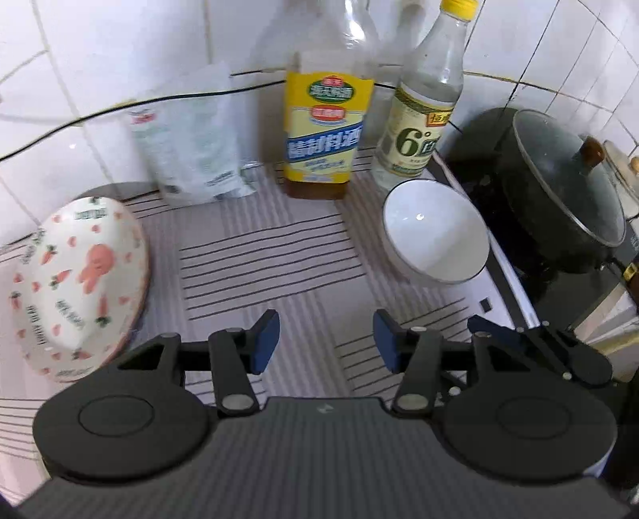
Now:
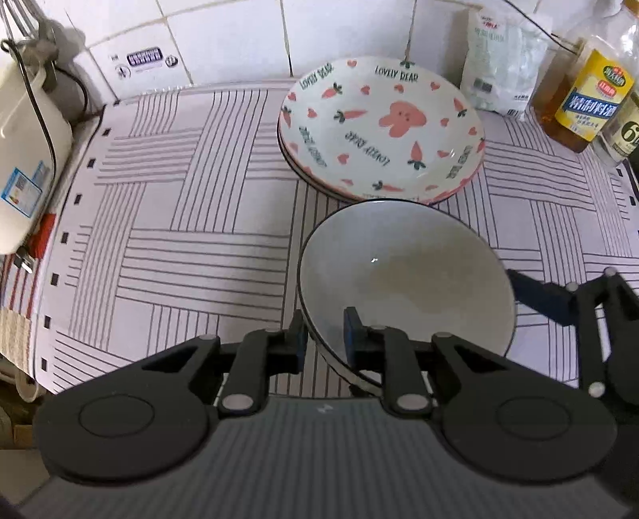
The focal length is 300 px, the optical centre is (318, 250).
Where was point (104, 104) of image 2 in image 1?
out of view
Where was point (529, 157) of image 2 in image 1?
[249, 245]
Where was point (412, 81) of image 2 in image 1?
[104, 216]
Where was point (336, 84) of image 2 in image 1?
[50, 246]
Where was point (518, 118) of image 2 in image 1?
[238, 196]
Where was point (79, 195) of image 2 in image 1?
out of view
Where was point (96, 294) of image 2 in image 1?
out of view
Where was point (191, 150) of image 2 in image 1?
out of view
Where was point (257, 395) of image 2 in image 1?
on the gripper
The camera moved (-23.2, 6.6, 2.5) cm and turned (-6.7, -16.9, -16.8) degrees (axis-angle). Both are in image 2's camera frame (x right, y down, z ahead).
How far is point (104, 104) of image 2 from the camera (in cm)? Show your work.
In image 1: out of view, so can't triangulate
Depth by eye: about 37.1 cm
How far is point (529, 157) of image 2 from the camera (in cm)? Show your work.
In image 1: (249, 245)
Lens distortion: too large to triangulate
Depth by eye: about 29.0 cm
